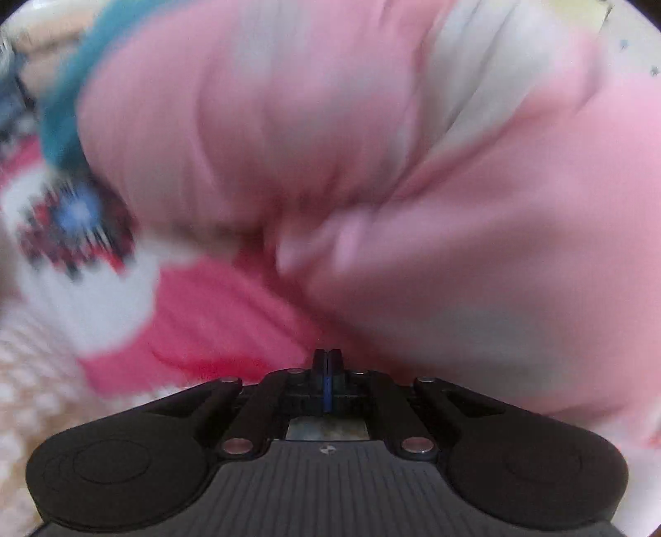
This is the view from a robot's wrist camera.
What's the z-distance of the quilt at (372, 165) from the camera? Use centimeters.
12.2 cm

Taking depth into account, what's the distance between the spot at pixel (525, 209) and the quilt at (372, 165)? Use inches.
2.7 in

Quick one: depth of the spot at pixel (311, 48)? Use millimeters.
99 mm

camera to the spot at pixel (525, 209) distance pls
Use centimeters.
7.1 cm

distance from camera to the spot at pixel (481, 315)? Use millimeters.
88 mm

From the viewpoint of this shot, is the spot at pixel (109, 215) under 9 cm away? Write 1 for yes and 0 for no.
0

